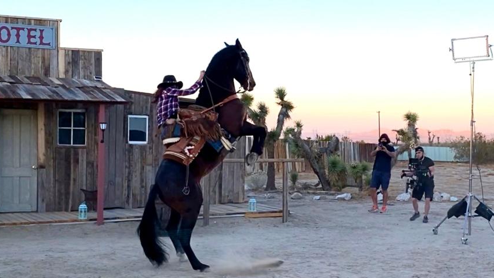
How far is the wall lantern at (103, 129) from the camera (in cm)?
1110.9
